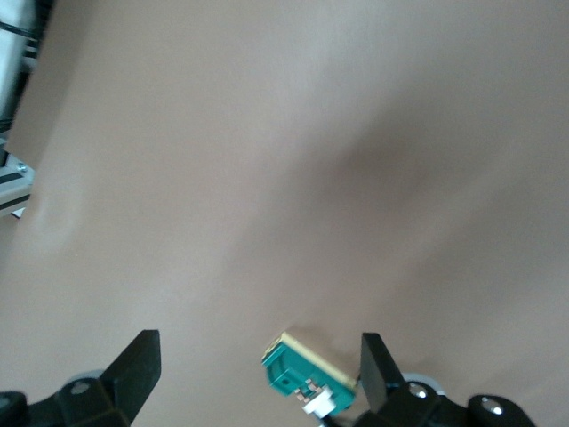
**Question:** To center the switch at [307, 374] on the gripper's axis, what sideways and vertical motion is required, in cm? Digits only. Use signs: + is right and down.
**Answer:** [3.7, 15.6]

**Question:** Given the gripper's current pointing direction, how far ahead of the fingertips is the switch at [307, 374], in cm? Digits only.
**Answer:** 22.5

